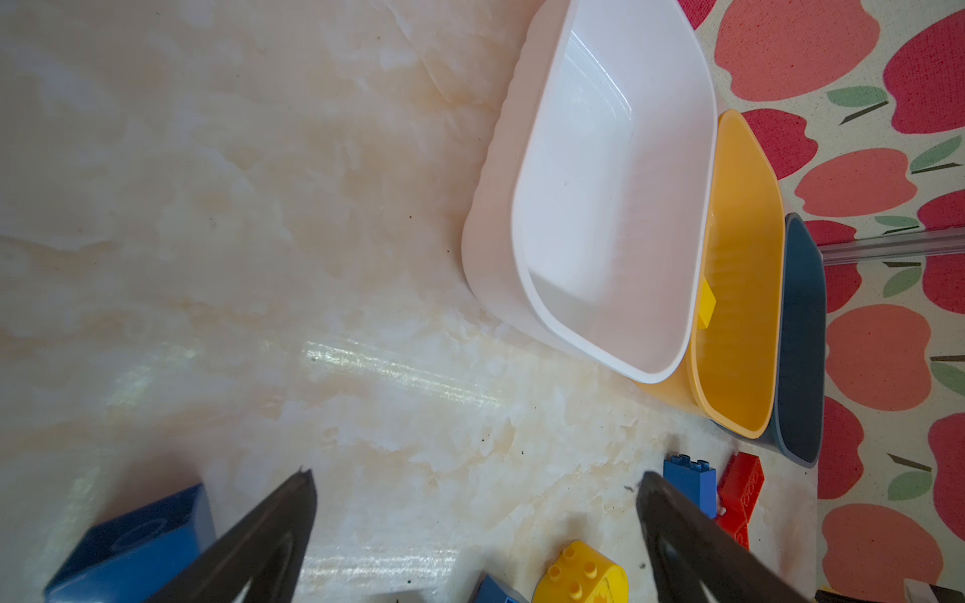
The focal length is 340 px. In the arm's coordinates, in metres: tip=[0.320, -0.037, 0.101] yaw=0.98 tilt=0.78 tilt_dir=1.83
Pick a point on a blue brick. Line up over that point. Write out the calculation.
Blue brick: pixel (136, 543)
Going straight down, the gripper lands at: (373, 418)
Gap right in the picture ≈ -0.080 m
Gap up in the picture ≈ -0.019 m
Picture right, in the arm's axes = (cos(yaw), sin(yaw)) = (cos(0.98), sin(0.98)) = (0.557, 0.830)
Picture up, in the arm's axes = (-sin(yaw), cos(yaw)) = (-0.830, 0.557)
Move = gap right * picture right + gap up * picture up = -0.080 * (0.557, 0.830) + (-0.019) * (-0.830, 0.557) = (-0.029, -0.077) m
Target = tip + move = (0.320, -0.037) + (-0.029, -0.077) = (0.291, -0.114) m
Length of the move = sqrt((-0.029)^2 + (-0.077)^2) = 0.082 m
Lined up before moving (within 0.02 m)? 0.082 >= 0.02, so no
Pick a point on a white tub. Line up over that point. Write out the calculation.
White tub: pixel (601, 209)
Going straight down, the gripper lands at: (373, 418)
Gap right in the picture ≈ 0.184 m
Gap up in the picture ≈ 0.133 m
Picture right, in the arm's axes = (cos(yaw), sin(yaw)) = (cos(0.98), sin(0.98)) = (0.557, 0.830)
Picture up, in the arm's axes = (-sin(yaw), cos(yaw)) = (-0.830, 0.557)
Move = gap right * picture right + gap up * picture up = 0.184 * (0.557, 0.830) + 0.133 * (-0.830, 0.557) = (-0.008, 0.227) m
Target = tip + move = (0.320, -0.037) + (-0.008, 0.227) = (0.312, 0.190) m
Length of the move = sqrt((-0.008)^2 + 0.227^2) = 0.227 m
Lined up before moving (within 0.02 m)? 0.227 >= 0.02, so no
